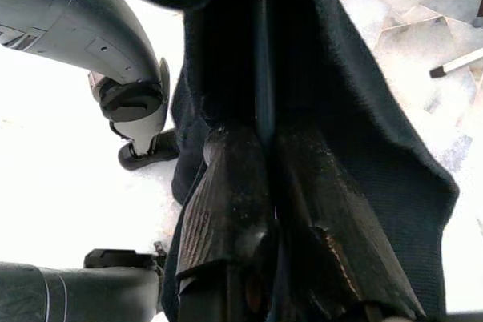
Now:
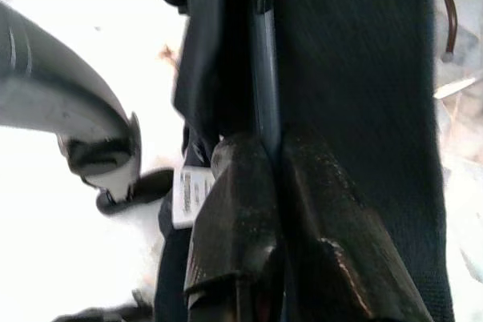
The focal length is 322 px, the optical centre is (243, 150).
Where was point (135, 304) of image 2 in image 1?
[156, 253]
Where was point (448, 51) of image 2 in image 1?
[479, 15]
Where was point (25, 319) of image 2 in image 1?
[52, 263]
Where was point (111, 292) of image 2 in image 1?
[133, 242]
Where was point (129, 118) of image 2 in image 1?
[159, 64]
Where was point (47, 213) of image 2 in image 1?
[70, 166]
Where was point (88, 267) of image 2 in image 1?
[110, 218]
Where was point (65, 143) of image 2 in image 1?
[98, 84]
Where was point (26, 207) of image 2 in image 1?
[50, 160]
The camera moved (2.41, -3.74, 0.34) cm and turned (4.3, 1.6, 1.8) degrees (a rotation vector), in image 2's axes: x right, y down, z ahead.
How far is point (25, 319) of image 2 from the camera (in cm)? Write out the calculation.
In image 1: (52, 263)
Lens distortion: small
With the camera's turn undone = (52, 263) rotated by (-4.3, -1.6, -1.8) degrees = (38, 300)
Disparity in y = 300 - 319 = -19 px
Pixels from centre = 300 - 150 = 150 px
Depth = (focal length * move down - pixels from centre * move ahead) / disparity = (322 * (-3.74) - 150 * 0.34) / (-19) = (-1204.28 - 51) / (-19) = -1255.28 / (-19) = 66.1 cm
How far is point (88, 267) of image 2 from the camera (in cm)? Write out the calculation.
In image 1: (110, 218)
Lens distortion: small
With the camera's turn undone = (110, 218) rotated by (-4.3, -1.6, -1.8) degrees = (99, 249)
Disparity in y = 249 - 267 = -18 px
Pixels from centre = 249 - 150 = 99 px
Depth = (focal length * move down - pixels from centre * move ahead) / disparity = (322 * (-3.74) - 99 * 0.34) / (-18) = (-1204.28 - 33.66) / (-18) = -1237.94 / (-18) = 68.8 cm
